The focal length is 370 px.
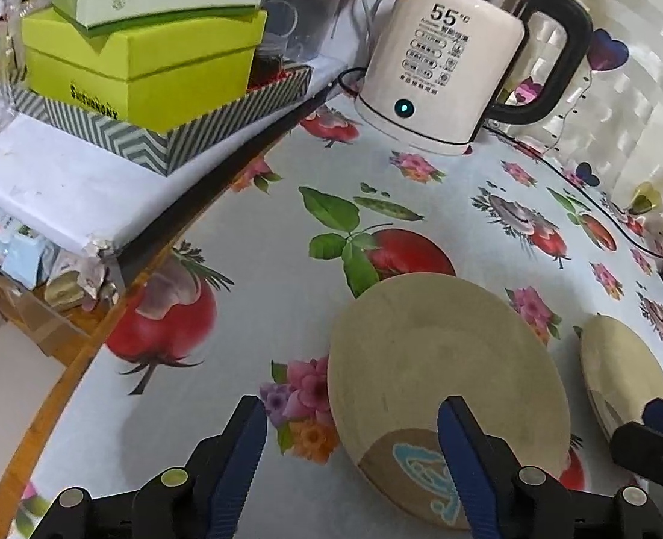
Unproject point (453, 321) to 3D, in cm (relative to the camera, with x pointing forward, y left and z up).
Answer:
(20.9, -7.2, -3.0)

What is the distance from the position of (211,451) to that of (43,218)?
0.221m

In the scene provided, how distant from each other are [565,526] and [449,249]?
0.236m

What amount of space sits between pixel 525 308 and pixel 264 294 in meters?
0.191

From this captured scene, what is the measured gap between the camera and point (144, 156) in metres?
0.242

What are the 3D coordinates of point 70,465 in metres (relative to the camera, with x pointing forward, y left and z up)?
(0.116, 0.117, -0.081)

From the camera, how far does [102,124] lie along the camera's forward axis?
235 mm

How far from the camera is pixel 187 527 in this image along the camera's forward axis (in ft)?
0.194

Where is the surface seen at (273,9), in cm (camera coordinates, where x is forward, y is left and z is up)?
(37.1, 7.4, 32.3)

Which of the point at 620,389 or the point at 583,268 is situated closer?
the point at 620,389

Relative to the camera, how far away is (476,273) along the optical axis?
0.261m

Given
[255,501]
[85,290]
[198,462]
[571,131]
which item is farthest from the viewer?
[571,131]

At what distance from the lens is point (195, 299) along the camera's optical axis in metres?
0.188

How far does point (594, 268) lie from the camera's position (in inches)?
13.04

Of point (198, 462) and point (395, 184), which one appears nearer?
point (198, 462)

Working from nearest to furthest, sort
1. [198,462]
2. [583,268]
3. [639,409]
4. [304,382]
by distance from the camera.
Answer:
1. [198,462]
2. [304,382]
3. [639,409]
4. [583,268]

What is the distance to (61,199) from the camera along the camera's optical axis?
212 millimetres

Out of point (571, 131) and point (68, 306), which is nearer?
point (68, 306)

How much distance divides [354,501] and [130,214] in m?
0.217

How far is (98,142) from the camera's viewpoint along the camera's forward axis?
0.254 m

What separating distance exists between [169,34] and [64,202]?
140 mm

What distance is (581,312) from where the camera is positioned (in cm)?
27.2

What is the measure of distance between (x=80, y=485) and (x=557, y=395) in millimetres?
258
